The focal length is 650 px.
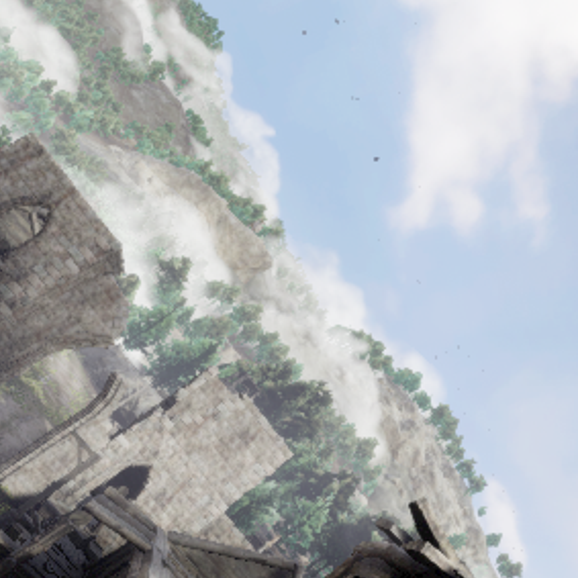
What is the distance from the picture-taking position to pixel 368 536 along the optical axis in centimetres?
6702

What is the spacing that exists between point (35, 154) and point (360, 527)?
4949cm

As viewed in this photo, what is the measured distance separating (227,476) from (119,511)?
1067cm

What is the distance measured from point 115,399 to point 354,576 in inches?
994

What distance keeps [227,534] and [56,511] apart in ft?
28.5

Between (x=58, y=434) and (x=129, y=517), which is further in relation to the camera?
(x=58, y=434)

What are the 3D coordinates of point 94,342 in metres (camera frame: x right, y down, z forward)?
(-8.82, 2.82, 33.45)

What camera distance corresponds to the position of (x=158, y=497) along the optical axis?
32677mm

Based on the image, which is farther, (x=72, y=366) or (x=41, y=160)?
(x=72, y=366)

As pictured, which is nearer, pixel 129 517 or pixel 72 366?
pixel 129 517

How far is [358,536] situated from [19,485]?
43.9m

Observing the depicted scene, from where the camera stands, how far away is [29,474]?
31.8 meters

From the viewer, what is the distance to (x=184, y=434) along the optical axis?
33449 millimetres

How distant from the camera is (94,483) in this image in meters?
32.3

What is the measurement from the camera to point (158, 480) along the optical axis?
108 feet

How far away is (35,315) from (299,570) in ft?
55.5

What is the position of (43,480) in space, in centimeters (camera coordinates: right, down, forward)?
(-1100, 908, 3189)

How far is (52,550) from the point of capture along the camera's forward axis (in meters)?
24.1

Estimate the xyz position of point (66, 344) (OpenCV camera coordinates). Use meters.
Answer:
(-9.99, 2.89, 33.18)

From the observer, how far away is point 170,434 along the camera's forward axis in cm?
3330

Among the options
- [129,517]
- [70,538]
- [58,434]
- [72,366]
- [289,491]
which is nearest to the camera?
[129,517]

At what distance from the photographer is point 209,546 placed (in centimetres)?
2562

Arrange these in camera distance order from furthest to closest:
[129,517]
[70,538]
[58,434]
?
[58,434], [70,538], [129,517]
